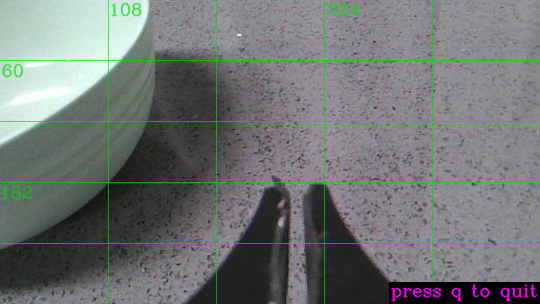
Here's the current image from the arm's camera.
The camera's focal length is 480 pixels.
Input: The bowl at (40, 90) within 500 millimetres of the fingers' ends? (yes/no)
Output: Yes.
